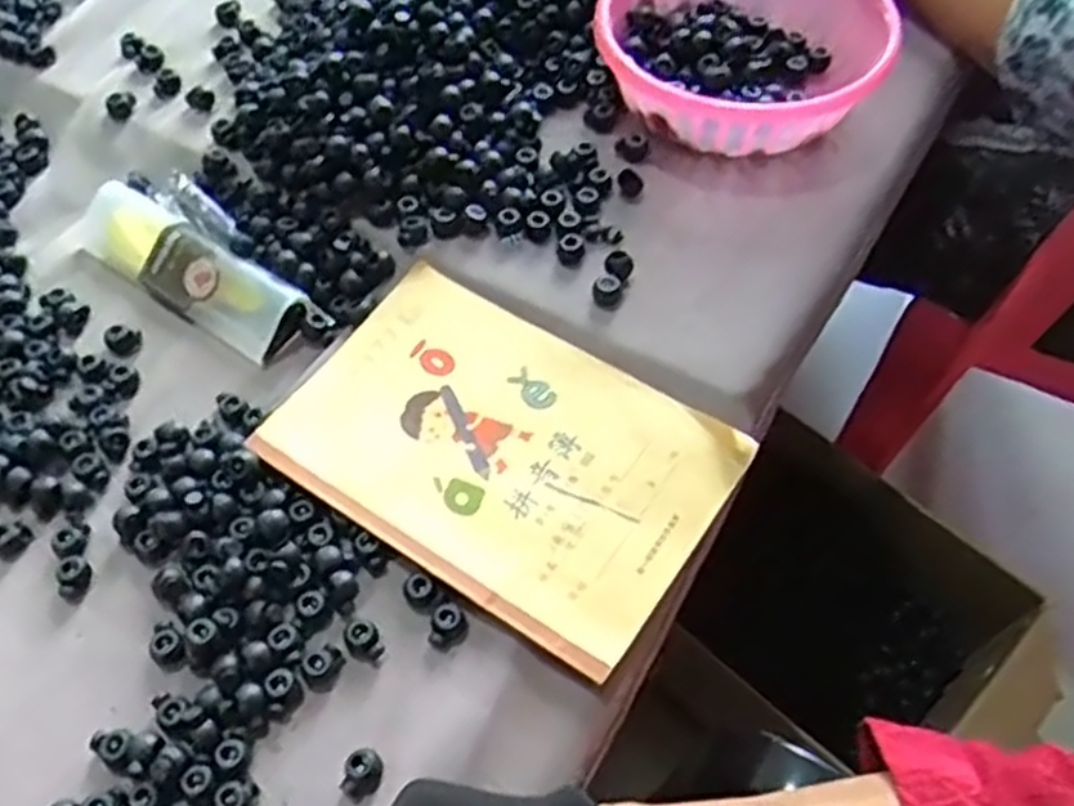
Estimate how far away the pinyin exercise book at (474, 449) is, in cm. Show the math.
Edges: (337, 346), (681, 572)
Physical size ≈ 20.0 cm
Size in pixels = √((681 − 337)² + (572 − 346)²) = 412 px
Focal length ≈ 930 px
Distance from the camera = focal length × physical size ÷ size in pixels = 930 × 20.0 ÷ 412 = 45.1 cm
